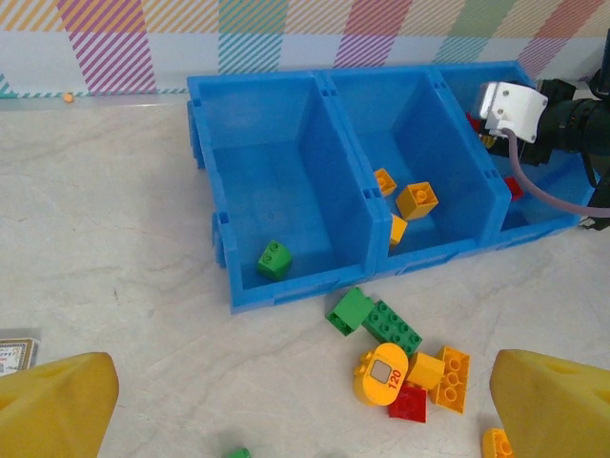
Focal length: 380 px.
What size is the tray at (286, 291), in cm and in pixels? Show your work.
Actual size ≈ 24.3 cm
Edge pixels: (263, 74), (312, 294)
Apparent size = sqrt((312 - 263)^2 + (294 - 74)^2) = 225 px
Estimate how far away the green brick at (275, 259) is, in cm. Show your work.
Actual size ≈ 3.9 cm
Edge pixels: (267, 276), (283, 245)
Apparent size = sqrt((283 - 267)^2 + (276 - 245)^2) = 35 px
Depth = focal length * actual size / apparent size = 380 * 3.9 / 35 = 42.3 cm
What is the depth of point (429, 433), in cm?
38.9
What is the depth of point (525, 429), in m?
0.081
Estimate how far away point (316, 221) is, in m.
0.470
